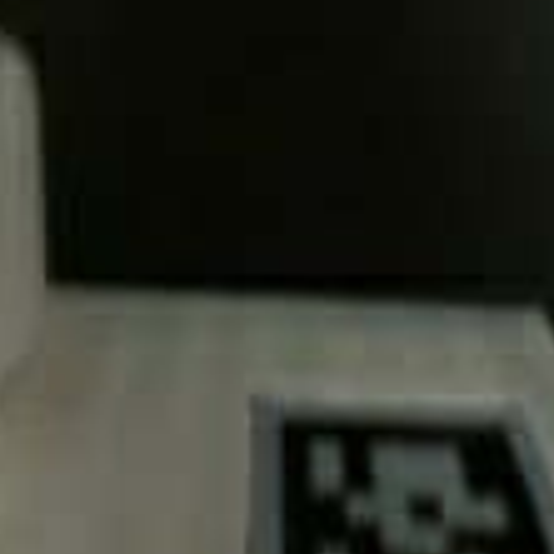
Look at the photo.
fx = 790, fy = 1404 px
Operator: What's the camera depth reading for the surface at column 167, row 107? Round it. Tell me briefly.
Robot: That's 3 inches.
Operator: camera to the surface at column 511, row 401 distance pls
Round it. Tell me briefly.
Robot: 3 inches or so.
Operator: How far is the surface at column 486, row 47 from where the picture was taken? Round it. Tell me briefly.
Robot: 3 inches or so.
